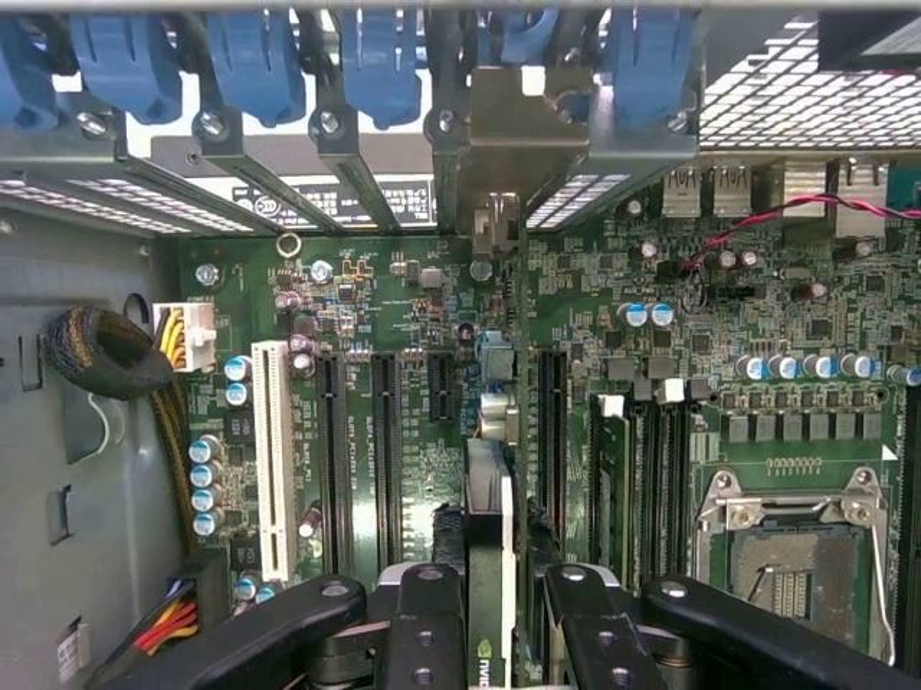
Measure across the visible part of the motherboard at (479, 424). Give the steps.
Physical size ≈ 27.3 cm
Edge pixels: (190, 414), (903, 440)
Size in pixels = √((903 - 190)² + (440 - 414)²) = 713 px
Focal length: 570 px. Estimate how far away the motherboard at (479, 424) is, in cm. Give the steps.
Distance = focal length · physical size / size in pixels = 570 · 27.3 / 713 = 21.8 cm
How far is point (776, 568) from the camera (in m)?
0.219
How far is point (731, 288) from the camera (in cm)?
20.8
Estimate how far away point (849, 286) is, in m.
0.213
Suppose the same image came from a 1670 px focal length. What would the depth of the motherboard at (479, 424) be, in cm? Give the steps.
Distance = focal length · physical size / size in pixels = 1670 · 27.3 / 713 = 63.9 cm
